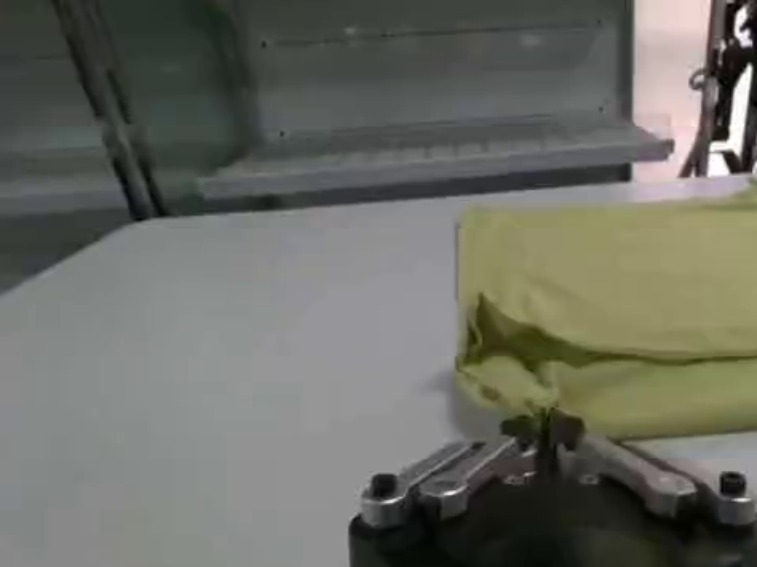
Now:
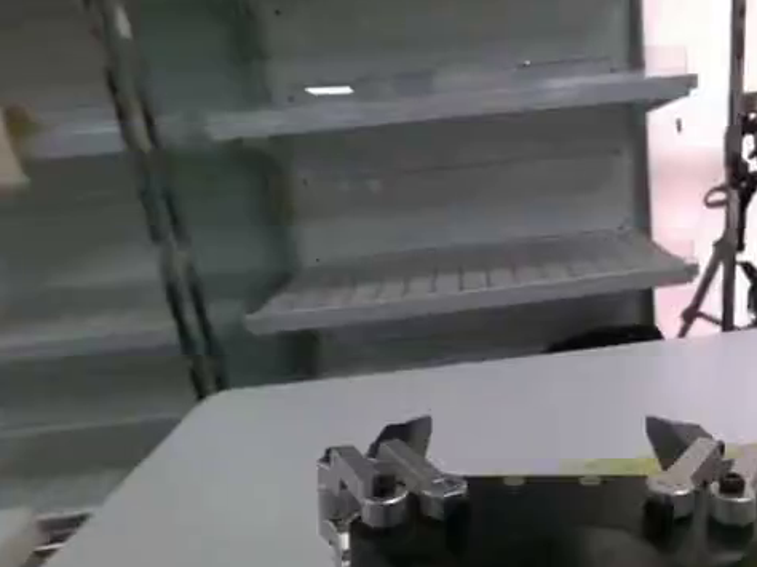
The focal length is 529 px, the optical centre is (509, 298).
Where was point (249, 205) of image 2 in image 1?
[201, 63]
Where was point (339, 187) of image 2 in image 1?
[301, 52]
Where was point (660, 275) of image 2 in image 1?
[636, 150]
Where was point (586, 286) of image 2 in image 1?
[557, 160]
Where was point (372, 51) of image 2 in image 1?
out of view
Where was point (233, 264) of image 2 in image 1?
[184, 124]
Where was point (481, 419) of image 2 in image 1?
[410, 239]
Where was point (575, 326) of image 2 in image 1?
hidden
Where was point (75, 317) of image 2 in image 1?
[19, 178]
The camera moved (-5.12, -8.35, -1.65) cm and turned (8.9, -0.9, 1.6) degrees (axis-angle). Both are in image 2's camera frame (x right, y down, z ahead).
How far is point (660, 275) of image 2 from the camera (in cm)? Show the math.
In image 1: (636, 150)
Lens distortion: small
Corrected for the turn = (636, 150) rotated by (-8.9, 0.9, -1.6) degrees = (638, 232)
Disparity in y = 232 - 275 = -43 px
Pixels from centre = 232 - 298 = -66 px
Depth = (focal length * move down - pixels from centre * move ahead) / disparity = (529 * (-8.35) - (-66) * (-1.65)) / (-43) = (-4417.15 - 108.9) / (-43) = -4526.05 / (-43) = 105.3 cm
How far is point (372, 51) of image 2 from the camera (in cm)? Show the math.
In image 1: out of view, so can't triangulate
Depth ~ 125.0 cm
